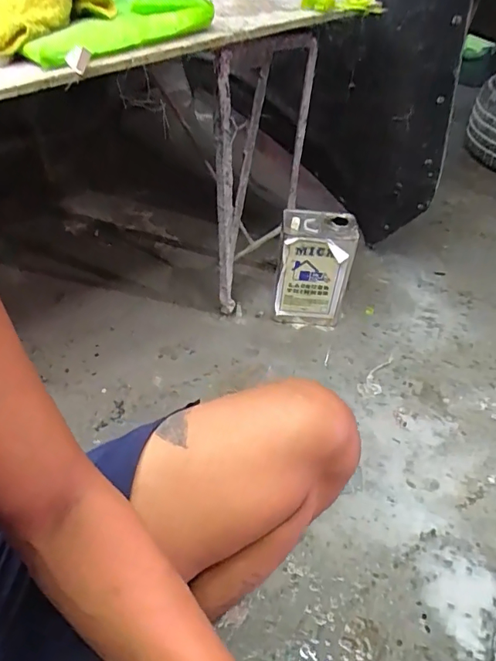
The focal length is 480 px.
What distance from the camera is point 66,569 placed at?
336mm

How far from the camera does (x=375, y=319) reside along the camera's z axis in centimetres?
117.0

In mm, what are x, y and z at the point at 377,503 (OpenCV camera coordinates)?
(219, 294, 818)

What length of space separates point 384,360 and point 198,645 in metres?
0.805

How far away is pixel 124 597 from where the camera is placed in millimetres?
332

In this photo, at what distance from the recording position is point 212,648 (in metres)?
0.344

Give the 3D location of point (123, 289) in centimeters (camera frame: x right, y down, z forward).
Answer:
(-30.9, -10.1, 119.8)

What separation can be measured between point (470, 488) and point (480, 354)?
351 mm

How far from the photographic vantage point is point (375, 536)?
2.553 feet

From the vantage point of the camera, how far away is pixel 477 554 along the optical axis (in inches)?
29.76

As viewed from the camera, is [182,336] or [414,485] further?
[182,336]

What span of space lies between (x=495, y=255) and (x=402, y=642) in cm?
106.2

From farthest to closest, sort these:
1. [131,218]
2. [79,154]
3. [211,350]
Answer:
[79,154], [131,218], [211,350]

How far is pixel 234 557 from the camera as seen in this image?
42.4 cm

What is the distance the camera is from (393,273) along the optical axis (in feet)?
4.286

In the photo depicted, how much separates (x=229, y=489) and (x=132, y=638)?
0.123 metres

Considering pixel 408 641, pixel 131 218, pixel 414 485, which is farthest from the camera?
pixel 131 218

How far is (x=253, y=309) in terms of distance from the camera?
1.158 meters

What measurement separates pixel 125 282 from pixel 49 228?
34.6 centimetres

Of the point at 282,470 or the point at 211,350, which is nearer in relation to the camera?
the point at 282,470

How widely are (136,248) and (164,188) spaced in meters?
0.444

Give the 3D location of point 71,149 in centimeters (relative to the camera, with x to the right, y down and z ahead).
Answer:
(-59.4, -60.9, 162.4)
